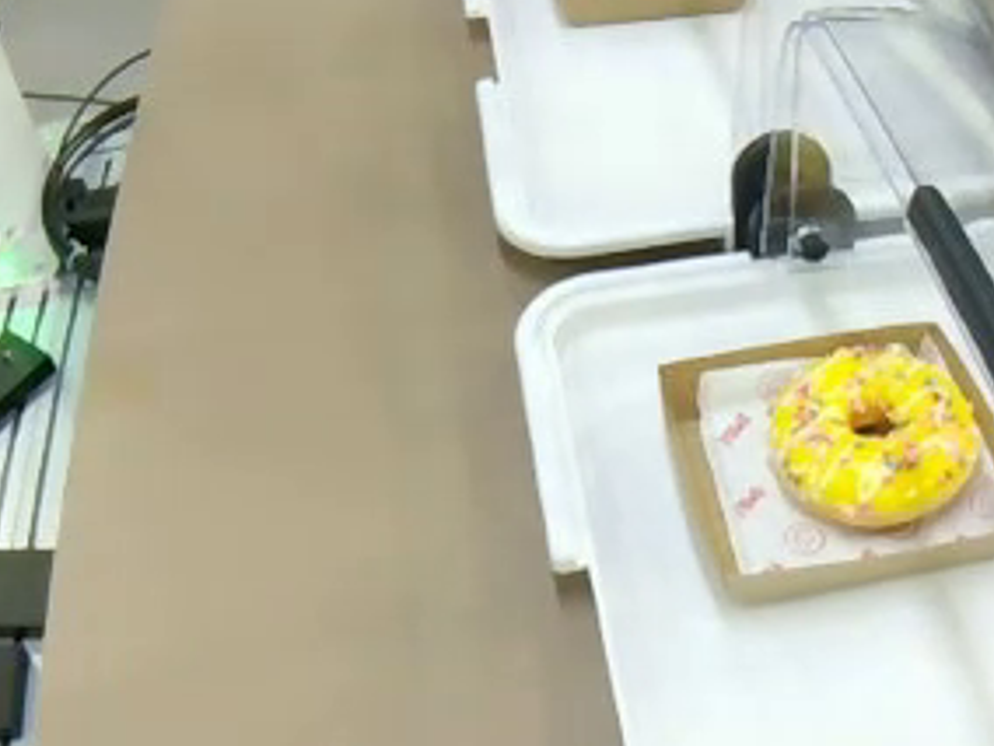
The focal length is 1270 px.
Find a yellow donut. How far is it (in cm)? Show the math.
Location: (873, 432)
Endpoints: (771, 436), (978, 436)
Size in pixels = 978 - 771 = 207 px
True size: about 9.4 cm
Distance = focal length * true size / size in pixels = 1270 * 9.4 / 207 = 57.7 cm
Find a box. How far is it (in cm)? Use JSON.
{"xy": [894, 555], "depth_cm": 52.6}
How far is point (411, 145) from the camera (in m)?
0.78
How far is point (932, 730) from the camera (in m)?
0.49
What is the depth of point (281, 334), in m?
0.67
